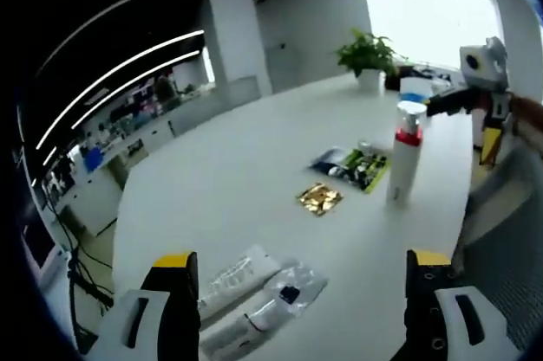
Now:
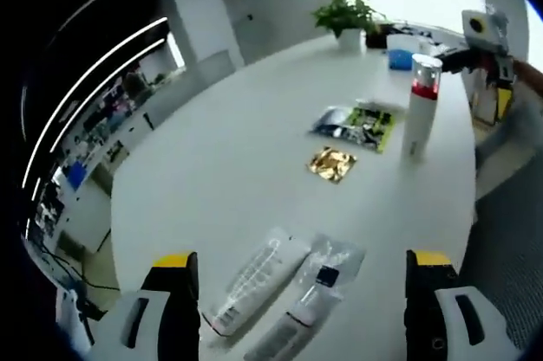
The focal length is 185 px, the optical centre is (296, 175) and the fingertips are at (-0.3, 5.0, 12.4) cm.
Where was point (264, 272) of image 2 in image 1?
[237, 277]
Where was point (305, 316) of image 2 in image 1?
[259, 322]
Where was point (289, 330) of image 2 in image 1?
[241, 329]
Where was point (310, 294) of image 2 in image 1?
[269, 305]
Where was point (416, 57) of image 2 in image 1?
[402, 104]
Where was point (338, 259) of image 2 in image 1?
[303, 281]
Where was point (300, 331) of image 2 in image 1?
[251, 333]
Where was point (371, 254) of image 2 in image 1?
[334, 283]
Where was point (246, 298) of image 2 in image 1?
[217, 295]
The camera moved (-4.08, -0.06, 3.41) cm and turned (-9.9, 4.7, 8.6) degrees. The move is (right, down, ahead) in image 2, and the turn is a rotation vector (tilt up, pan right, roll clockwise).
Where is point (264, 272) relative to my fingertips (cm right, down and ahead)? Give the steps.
Same point in image 1: (237, 277)
Lens distortion: too large to triangulate
Depth by eye ≈ 18.6 cm
Right of the camera ≈ -3.6 cm
Down from the camera ≈ 11.0 cm
From the fingertips = (right, down, depth) − fingertips = (-3.6, 11.0, 18.6) − (-0.3, 5.0, 12.4) = (-3.3, 6.0, 6.2) cm
Between the fingers? no
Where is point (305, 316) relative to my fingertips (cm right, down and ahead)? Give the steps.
Same point in image 1: (259, 322)
Lens distortion: too large to triangulate
Depth by eye ≈ 14.1 cm
Right of the camera ≈ 0.9 cm
Down from the camera ≈ 13.8 cm
From the fingertips = (right, down, depth) − fingertips = (0.9, 13.8, 14.1) − (-0.3, 5.0, 12.4) = (1.2, 8.8, 1.7) cm
Between the fingers? no
